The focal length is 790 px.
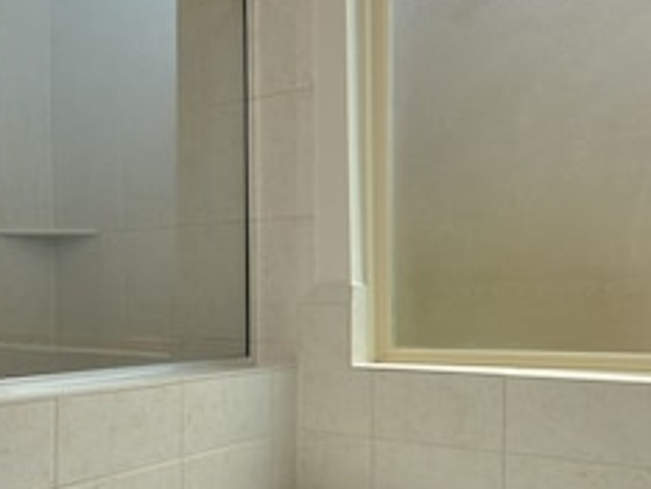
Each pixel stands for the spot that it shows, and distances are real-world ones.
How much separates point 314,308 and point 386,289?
7.2 inches

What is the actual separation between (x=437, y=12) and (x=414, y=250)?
552mm

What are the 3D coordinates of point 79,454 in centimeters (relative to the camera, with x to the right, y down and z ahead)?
(-43, 37, 133)

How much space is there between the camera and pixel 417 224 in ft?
6.28

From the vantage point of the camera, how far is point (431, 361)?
185 centimetres

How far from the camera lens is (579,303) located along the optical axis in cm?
170

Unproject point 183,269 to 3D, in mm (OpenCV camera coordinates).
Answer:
(-346, 69, 1897)

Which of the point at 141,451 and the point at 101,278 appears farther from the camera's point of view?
the point at 101,278

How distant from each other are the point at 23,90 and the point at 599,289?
130cm

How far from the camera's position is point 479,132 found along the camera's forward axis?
6.09 ft

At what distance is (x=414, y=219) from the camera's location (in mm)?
1918

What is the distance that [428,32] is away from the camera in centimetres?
195

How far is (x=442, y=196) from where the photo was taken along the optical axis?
189 centimetres

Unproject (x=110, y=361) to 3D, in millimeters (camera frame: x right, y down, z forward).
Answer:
(-459, 255, 1638)

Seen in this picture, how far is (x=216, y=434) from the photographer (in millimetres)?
1644

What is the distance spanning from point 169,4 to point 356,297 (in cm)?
83

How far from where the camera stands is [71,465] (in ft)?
4.29

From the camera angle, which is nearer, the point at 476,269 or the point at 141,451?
the point at 141,451

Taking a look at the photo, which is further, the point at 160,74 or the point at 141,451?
the point at 160,74

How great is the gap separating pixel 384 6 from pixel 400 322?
760 mm

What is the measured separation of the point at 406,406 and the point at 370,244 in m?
0.41
